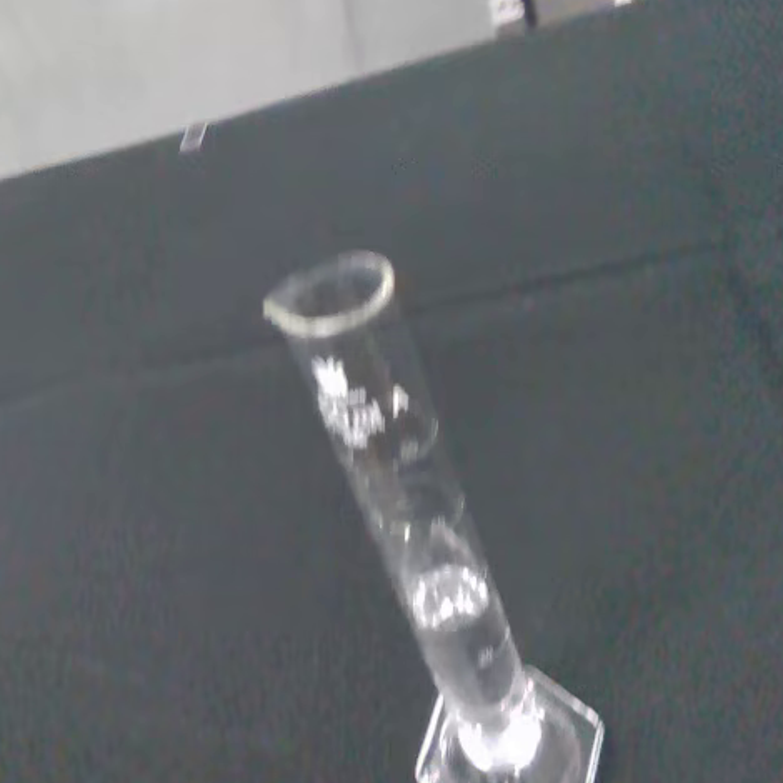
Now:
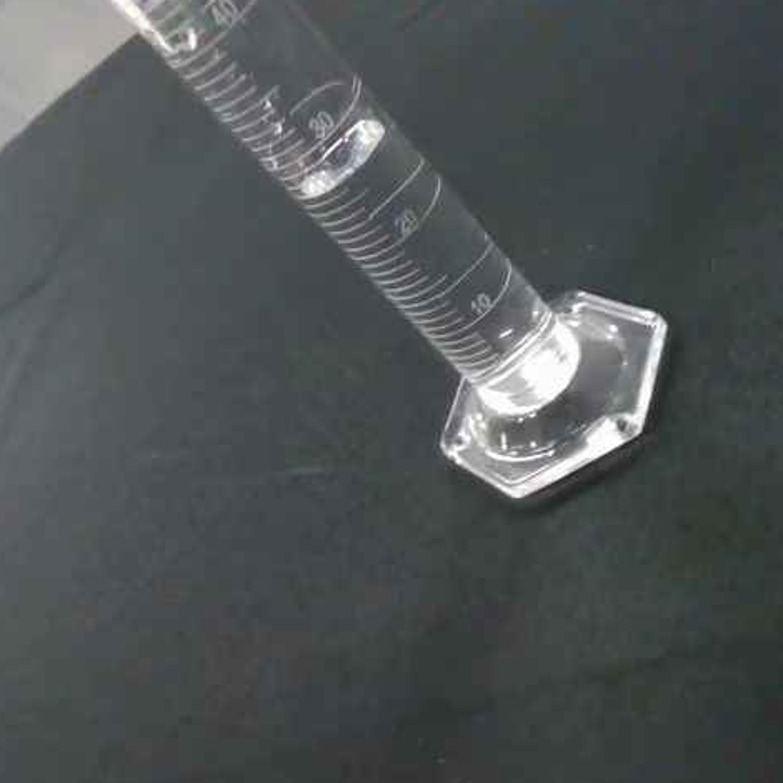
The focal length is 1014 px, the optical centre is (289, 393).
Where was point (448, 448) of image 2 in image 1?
[421, 778]
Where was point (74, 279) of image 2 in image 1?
out of view
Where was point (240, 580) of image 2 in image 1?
out of view
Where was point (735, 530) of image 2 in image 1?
out of view
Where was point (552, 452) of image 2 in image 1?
out of view
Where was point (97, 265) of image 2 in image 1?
[19, 422]
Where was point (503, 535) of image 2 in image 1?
out of view
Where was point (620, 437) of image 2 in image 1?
out of view
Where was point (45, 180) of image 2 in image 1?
out of view
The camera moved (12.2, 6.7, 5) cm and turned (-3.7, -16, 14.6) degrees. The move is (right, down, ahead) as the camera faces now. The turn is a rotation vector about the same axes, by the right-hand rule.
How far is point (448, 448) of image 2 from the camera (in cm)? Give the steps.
In image 1: (421, 778)
Lens distortion: small
Without the rotation = (421, 778) rotated by (3.7, 16, -14.6) degrees = (814, 651)
Parallax in x = 814 - 448 = 366 px
Pixels from centre = 814 - 289 = 525 px
Depth = (focal length * move right - pixels from centre * move ahead) / parallax = (1014 * 12.2 - 525 * 5) / 366 = (12370.8 - 2625) / 366 = 9745.8 / 366 = 26.6 cm
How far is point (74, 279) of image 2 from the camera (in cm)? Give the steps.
In image 1: out of view, so can't triangulate
Estimated depth ≈ 57.9 cm
